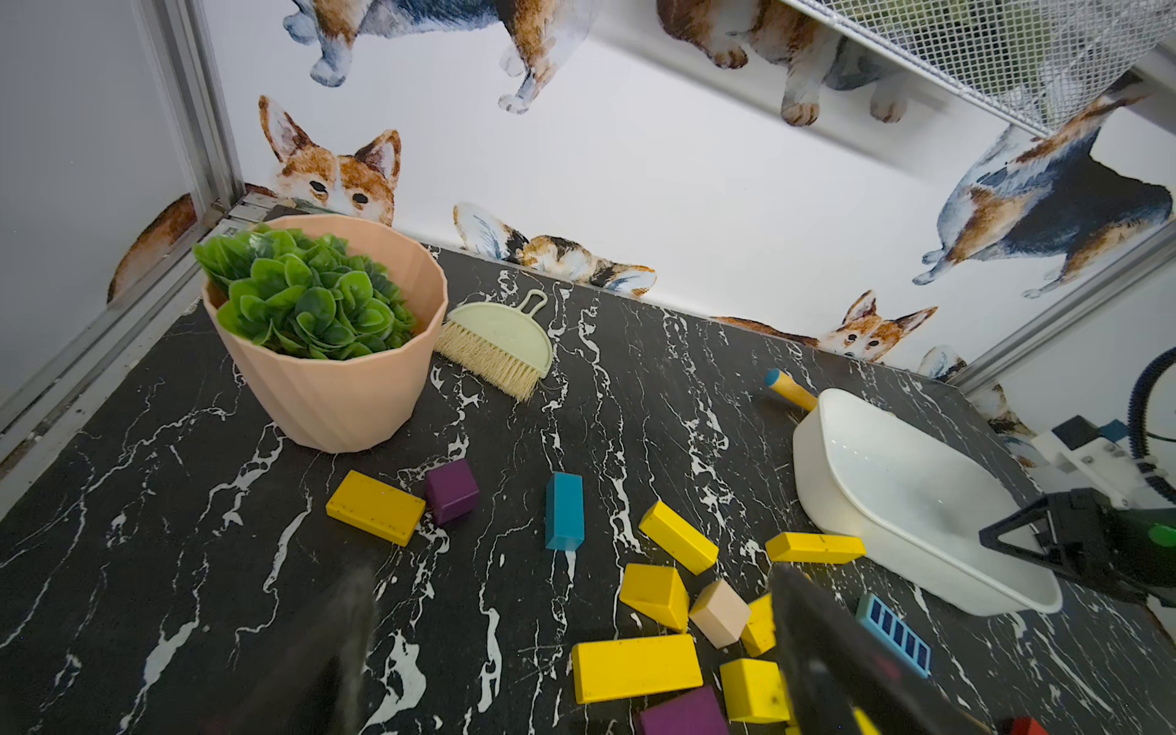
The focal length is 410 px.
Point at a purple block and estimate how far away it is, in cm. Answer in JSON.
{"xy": [451, 493], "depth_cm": 29.8}
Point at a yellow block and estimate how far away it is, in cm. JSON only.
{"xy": [634, 667], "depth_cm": 27.7}
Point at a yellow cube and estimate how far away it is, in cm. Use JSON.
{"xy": [753, 682], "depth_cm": 28.1}
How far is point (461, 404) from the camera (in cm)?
38.3
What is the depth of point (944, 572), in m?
0.375
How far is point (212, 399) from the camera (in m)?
0.314
